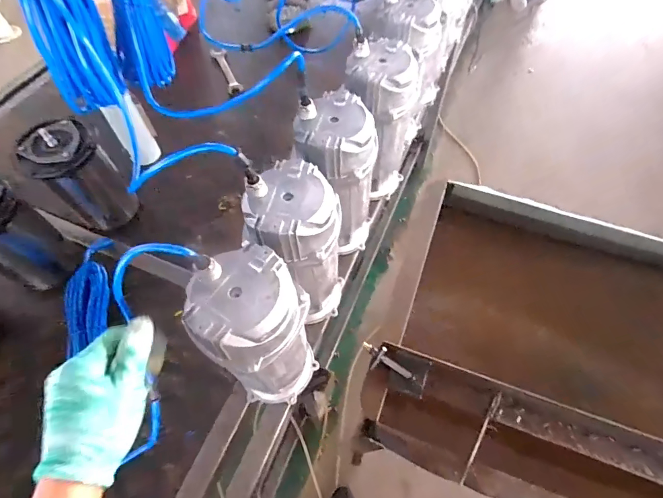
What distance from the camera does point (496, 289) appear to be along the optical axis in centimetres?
100.8

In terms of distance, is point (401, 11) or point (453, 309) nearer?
point (401, 11)

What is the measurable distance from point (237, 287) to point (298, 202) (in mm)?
134

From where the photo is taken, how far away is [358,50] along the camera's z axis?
2.097 feet

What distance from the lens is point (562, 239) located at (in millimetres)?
913

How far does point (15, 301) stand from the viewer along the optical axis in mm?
793

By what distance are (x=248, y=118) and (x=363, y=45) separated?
0.408 metres

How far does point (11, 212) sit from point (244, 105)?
531 millimetres

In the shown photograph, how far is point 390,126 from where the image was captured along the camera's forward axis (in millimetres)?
672

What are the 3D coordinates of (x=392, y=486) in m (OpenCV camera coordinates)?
(0.207, 0.807, 1.287)

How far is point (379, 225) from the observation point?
5.140 feet

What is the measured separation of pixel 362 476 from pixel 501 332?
27.23 inches

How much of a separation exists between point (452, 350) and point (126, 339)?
943mm

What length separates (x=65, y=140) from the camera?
0.675 m

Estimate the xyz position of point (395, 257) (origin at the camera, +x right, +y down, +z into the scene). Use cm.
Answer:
(28.3, 3.7, 166.5)

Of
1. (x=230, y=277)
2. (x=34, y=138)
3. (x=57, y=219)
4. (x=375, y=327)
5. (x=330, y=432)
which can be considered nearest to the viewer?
(x=230, y=277)

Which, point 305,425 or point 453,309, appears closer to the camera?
point 453,309

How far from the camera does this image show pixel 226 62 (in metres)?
1.120

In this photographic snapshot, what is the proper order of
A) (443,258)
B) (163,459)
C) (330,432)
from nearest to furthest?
(163,459) < (443,258) < (330,432)

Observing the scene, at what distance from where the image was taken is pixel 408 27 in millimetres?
698

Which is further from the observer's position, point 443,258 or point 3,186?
point 443,258

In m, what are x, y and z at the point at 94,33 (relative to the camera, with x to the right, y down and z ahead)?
(-0.320, -0.291, 0.510)

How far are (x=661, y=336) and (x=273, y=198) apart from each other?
1021 millimetres
